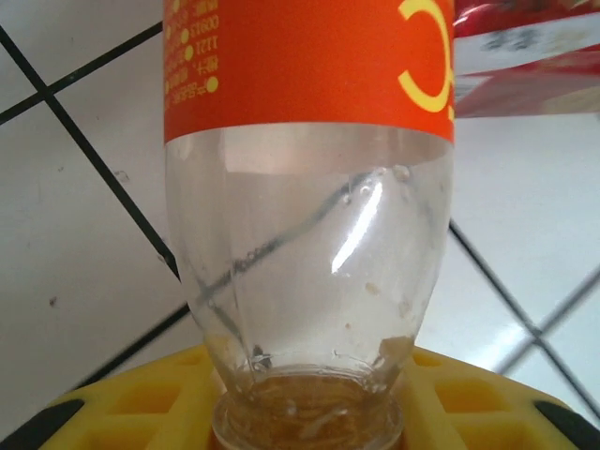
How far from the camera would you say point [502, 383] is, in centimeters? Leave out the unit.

7.0

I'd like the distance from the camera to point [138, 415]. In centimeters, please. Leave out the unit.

5.9

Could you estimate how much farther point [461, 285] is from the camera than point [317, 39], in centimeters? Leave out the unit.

9.2

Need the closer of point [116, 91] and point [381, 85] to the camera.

point [381, 85]

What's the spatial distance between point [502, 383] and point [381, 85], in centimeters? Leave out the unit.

6.0

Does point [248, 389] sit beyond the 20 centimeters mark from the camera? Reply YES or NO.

NO

